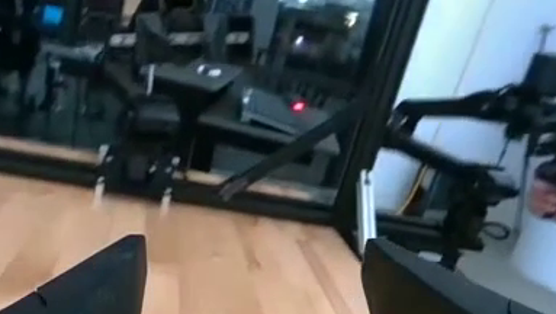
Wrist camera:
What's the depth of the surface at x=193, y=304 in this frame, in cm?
50 cm.
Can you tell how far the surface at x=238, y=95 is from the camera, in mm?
1393 mm.
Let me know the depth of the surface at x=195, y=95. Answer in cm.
120 cm.
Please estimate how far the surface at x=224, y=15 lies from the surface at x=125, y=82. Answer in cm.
22 cm.
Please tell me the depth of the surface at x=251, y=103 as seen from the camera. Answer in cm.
132 cm.
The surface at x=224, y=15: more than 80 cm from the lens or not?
No.
